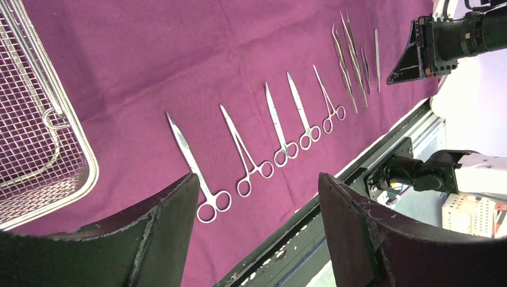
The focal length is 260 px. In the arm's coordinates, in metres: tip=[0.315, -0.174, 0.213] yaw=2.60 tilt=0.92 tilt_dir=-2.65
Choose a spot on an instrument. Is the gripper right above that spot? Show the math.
Instrument: at (238, 142)
Spot straight below the gripper: (166, 143)
Gap right in the image ≈ 0.101 m
Gap up in the image ≈ -0.005 m
Image right, in the arm's axes = (cos(yaw), sin(yaw)) = (cos(2.60), sin(2.60)) = (-0.857, 0.516)
Image up, in the arm's axes = (-sin(yaw), cos(yaw)) = (-0.516, -0.857)
Move = gap right * image right + gap up * image up = 0.101 * (-0.857, 0.516) + (-0.005) * (-0.516, -0.857) = (-0.084, 0.056) m
New position = tip + move = (0.315, -0.174) + (-0.084, 0.056) = (0.231, -0.118) m
Length of the move = sqrt((-0.084)^2 + 0.056^2) = 0.101 m
Lined up (within 0.02 m)? 0.101 >= 0.02, so no
